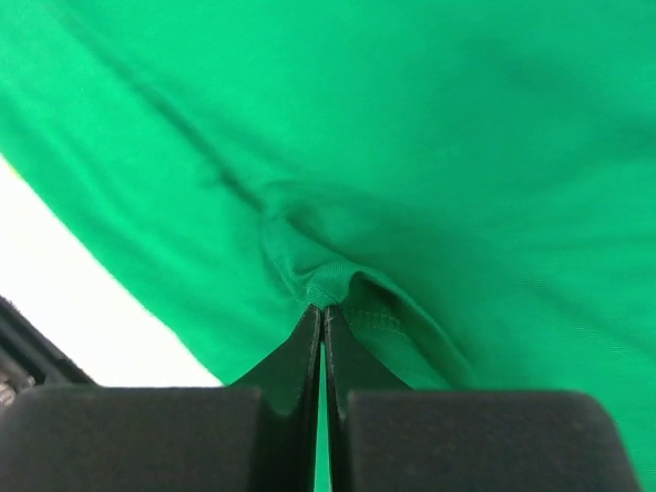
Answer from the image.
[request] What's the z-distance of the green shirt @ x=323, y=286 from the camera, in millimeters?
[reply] About 162 mm
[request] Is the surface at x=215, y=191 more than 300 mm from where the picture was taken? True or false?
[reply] False
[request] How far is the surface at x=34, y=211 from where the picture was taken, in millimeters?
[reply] About 256 mm
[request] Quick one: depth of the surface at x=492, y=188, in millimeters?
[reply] About 144 mm
